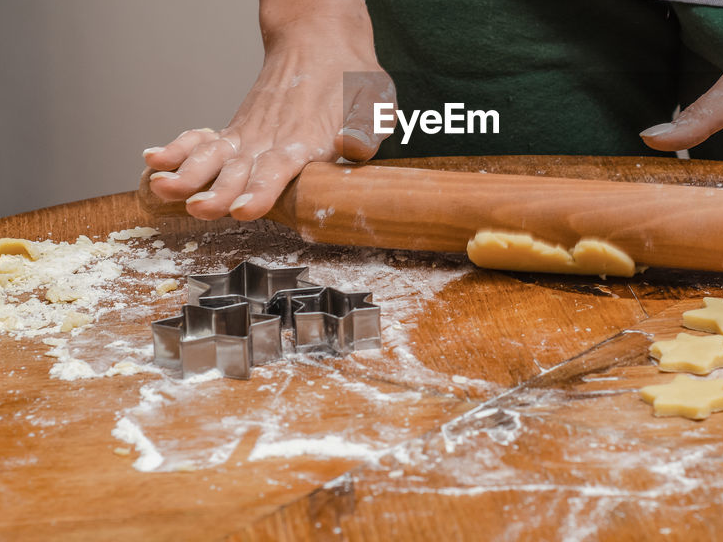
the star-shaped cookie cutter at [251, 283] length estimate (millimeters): 63
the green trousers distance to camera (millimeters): 1014
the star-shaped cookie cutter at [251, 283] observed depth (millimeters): 745
